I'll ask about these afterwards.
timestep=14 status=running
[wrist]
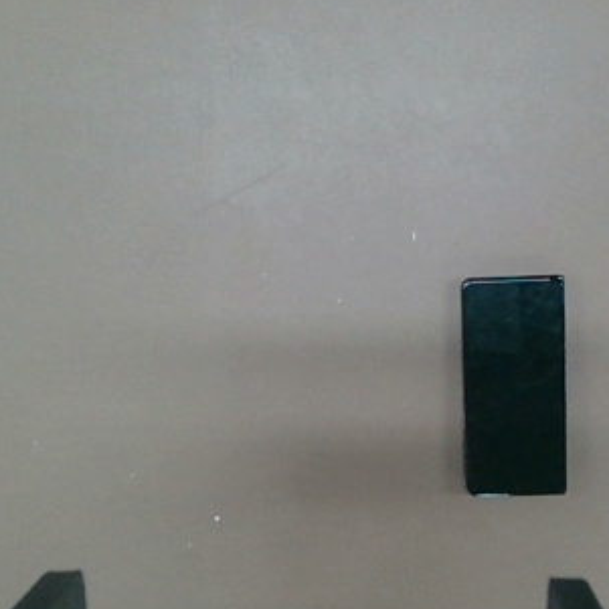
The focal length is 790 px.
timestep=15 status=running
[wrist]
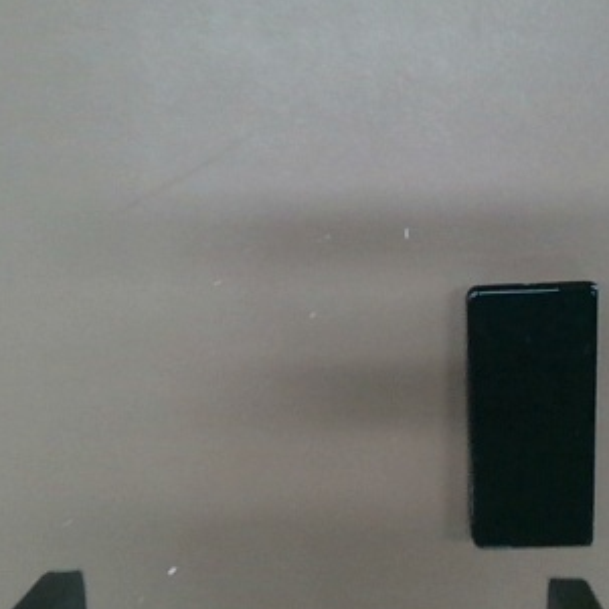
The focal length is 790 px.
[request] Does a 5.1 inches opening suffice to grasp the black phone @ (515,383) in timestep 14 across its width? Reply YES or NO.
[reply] YES
